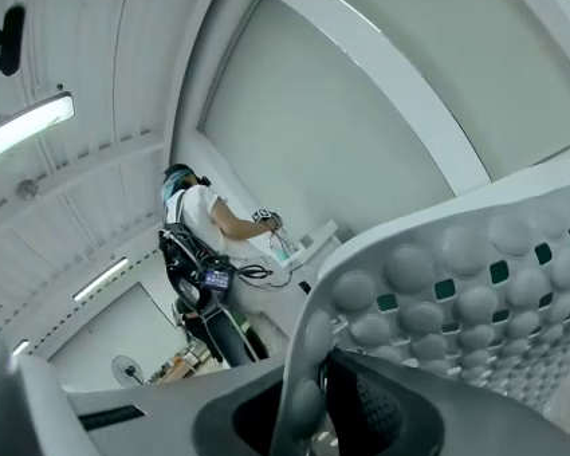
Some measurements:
Prompt: How far away from the viewer does the spot at pixel (506, 181) sit?
Response: 59.3 centimeters

Prompt: How far is the spot at pixel (441, 203) away from the spot at pixel (369, 133)?
Response: 61.2 centimeters

Prompt: Depth estimate for the spot at pixel (381, 78), please.
Response: 85.4 centimeters

Prompt: Tell me the distance between the camera and the spot at pixel (369, 133).
Response: 110.7 centimeters

Prompt: Can you see whether the spot at pixel (254, 105) or the spot at pixel (441, 203) is farther from the camera?
Response: the spot at pixel (254, 105)

Prompt: Which has the larger depth value, the spot at pixel (209, 172) or the spot at pixel (386, 215)?
Response: the spot at pixel (209, 172)

Prompt: Straight-line distance, the spot at pixel (386, 215) to the spot at pixel (381, 78)?
Response: 83.6 centimeters

